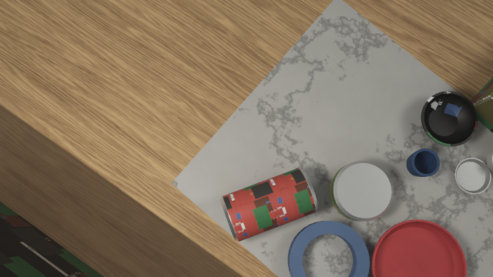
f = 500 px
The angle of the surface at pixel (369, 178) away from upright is 90 degrees.
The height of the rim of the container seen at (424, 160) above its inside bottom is 28 millimeters.
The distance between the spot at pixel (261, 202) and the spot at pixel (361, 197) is 145 millimeters.
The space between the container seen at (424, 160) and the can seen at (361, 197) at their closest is 37 millimeters.
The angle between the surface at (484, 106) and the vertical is 0 degrees.
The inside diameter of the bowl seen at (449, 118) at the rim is 75 millimeters.
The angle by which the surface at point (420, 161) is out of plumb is 89 degrees.
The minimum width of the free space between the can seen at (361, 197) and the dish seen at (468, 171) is 100 millimeters.
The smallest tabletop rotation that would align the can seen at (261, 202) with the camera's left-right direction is 21 degrees.
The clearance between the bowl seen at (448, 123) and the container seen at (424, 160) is 15 millimeters.
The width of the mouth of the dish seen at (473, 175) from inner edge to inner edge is 50 millimeters.
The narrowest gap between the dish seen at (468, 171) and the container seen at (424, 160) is 33 millimeters.
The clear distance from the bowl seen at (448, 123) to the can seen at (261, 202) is 189 millimeters.
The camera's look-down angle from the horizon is 80 degrees.
